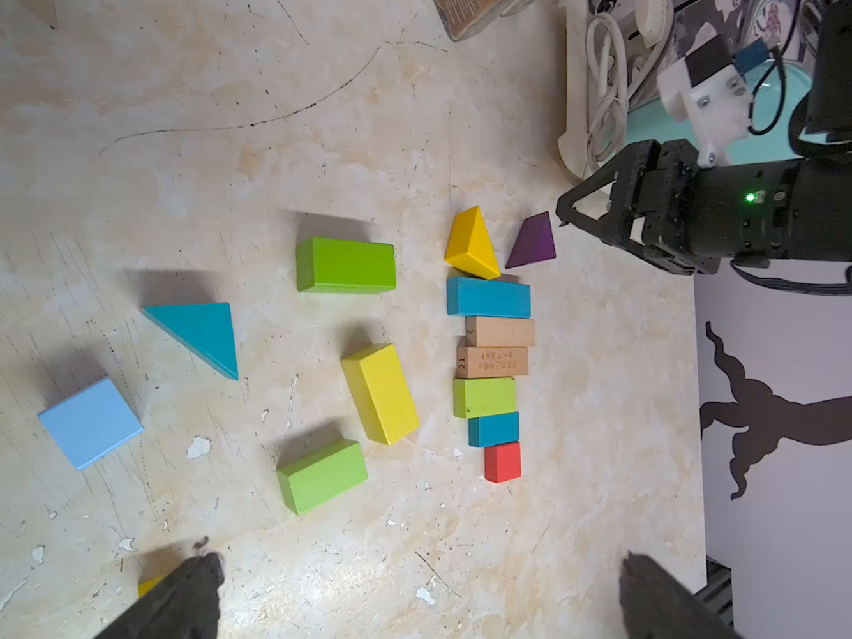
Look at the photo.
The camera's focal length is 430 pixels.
Query: After the wrist spins the camera half a turn around its viewing axis, where would the light blue block at (473,296) be relative to the light-blue block at (90,421): left or right?
Result: left
Query: Working leftmost-first in the camera view, which should be grasped before the other, the light-blue block at (90,421) or the light blue block at (473,296)?
Result: the light-blue block
Query: When rendering a z-buffer whose values increase with distance from the camera, which has the smaller value, the light-blue block at (90,421) or the light blue block at (473,296)?
Result: the light-blue block
